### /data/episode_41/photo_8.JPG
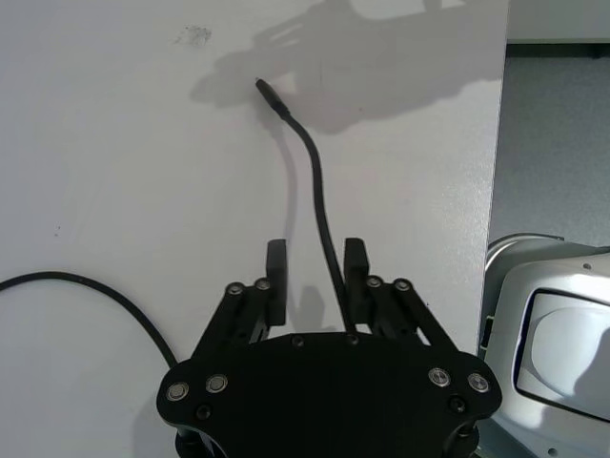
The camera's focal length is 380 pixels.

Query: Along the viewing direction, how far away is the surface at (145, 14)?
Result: I'd say 369 mm.
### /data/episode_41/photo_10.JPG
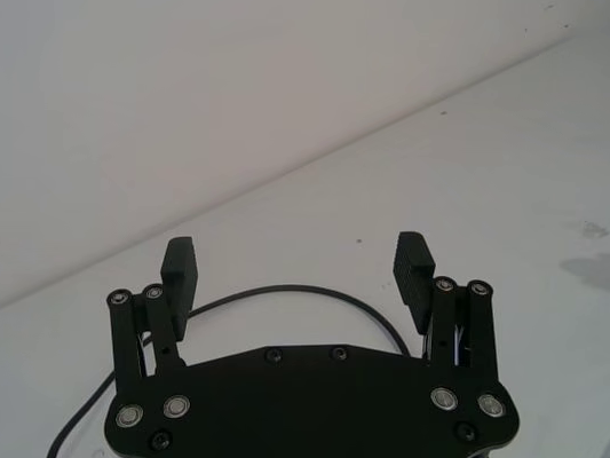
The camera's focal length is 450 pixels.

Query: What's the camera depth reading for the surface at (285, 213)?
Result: 522 mm.
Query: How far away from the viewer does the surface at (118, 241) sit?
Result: 492 mm or so.
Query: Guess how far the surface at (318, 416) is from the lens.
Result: Its depth is about 107 mm.
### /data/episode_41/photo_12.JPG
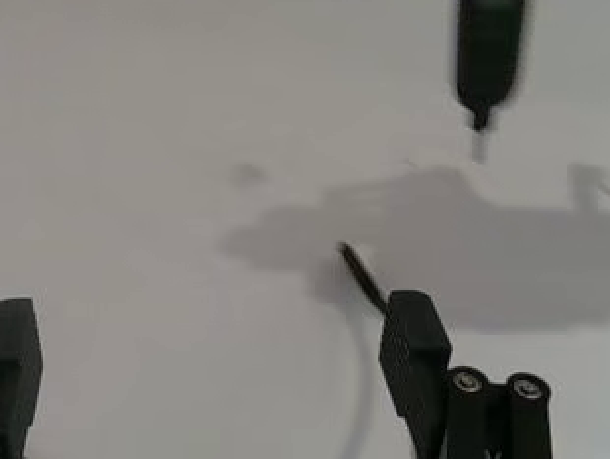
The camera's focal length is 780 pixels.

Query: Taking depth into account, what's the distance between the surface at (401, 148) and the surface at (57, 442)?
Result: About 304 mm apart.
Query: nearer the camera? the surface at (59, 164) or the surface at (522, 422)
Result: The closer one is the surface at (522, 422).
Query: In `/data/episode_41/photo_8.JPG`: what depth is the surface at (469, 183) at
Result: The surface at (469, 183) sits about 272 mm away.
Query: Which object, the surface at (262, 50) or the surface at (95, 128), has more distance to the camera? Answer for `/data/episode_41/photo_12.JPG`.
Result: The surface at (262, 50) is further.
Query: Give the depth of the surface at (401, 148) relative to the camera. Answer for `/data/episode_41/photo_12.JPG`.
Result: Roughly 542 mm from the viewpoint.
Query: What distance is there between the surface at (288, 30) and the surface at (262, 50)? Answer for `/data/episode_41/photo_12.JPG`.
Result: roughly 39 mm
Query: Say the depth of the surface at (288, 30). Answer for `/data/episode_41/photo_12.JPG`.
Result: 675 mm or so.
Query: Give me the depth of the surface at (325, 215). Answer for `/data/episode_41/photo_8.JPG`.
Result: About 270 mm.
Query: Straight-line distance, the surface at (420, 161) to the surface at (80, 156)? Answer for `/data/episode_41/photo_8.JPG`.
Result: Estimated: 275 mm.
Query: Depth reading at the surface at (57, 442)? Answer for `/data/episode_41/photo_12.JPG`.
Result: I'd estimate 356 mm.
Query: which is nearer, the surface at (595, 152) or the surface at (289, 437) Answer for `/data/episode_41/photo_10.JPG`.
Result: The surface at (289, 437), it seems.
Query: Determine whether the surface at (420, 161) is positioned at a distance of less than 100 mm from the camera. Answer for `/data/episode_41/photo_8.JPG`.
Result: no
